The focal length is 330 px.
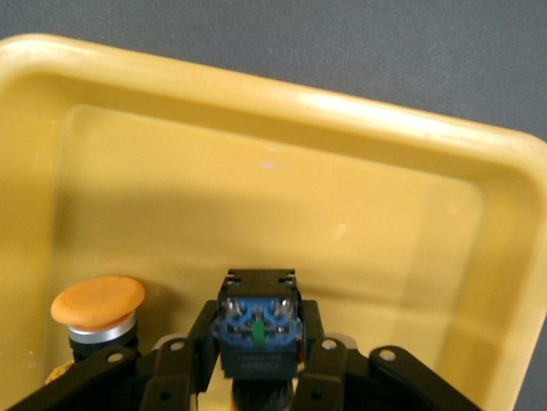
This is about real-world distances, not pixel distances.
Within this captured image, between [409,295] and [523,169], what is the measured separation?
0.08 meters

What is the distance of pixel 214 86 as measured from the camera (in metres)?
0.14

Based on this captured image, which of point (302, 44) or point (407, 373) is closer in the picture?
point (407, 373)

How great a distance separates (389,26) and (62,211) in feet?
0.62

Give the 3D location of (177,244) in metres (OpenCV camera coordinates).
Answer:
(-0.052, 0.020, 0.175)

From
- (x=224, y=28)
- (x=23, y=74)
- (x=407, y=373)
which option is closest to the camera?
(x=407, y=373)

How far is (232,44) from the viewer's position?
0.529 feet

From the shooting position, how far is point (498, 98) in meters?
0.17

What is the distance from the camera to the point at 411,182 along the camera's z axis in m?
0.17

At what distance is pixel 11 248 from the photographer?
0.496ft

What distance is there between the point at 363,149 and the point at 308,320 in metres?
0.08

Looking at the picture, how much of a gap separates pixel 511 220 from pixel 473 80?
0.07 m

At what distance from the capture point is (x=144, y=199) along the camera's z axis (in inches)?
6.69

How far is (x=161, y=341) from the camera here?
124 millimetres

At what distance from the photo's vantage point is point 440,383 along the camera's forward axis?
3.72 inches

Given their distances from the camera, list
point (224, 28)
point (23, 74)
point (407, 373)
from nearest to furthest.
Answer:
point (407, 373) < point (23, 74) < point (224, 28)

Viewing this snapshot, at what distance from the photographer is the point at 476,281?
0.571 feet

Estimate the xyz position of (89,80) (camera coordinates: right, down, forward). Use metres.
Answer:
(-0.079, -0.053, 0.138)

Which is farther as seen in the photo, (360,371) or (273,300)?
(273,300)

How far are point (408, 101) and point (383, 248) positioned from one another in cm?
7.7

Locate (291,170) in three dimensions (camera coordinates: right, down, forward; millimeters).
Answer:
(8, -18, 169)

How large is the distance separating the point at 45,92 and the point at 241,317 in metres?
0.13

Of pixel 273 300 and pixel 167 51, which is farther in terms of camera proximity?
pixel 167 51
